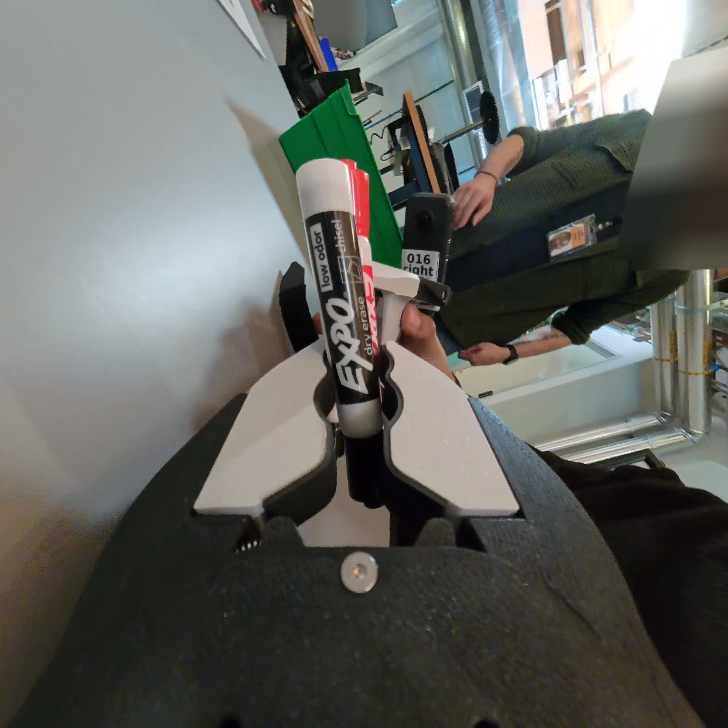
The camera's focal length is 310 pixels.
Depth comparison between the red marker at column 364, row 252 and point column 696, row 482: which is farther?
point column 696, row 482
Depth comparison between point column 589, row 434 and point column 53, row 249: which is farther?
point column 589, row 434
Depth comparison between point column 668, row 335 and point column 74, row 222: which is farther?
point column 668, row 335
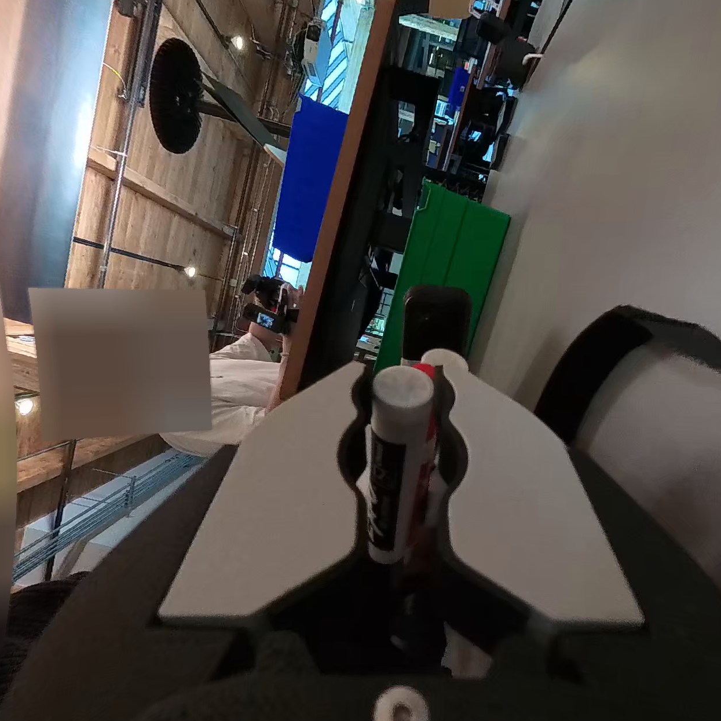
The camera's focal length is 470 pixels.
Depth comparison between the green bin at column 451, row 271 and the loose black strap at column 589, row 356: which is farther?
green bin
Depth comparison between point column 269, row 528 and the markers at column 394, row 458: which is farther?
markers at column 394, row 458
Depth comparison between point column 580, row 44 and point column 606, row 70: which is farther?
point column 580, row 44
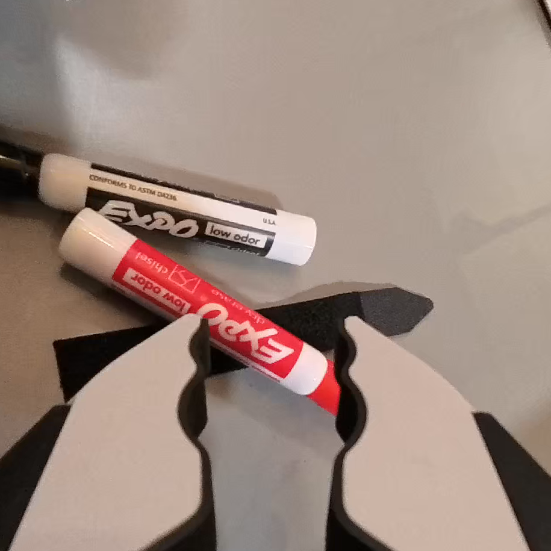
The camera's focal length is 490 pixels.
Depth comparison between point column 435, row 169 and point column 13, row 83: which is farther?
point column 435, row 169
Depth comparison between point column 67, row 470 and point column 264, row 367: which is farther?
point column 264, row 367
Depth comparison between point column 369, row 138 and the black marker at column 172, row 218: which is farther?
point column 369, row 138
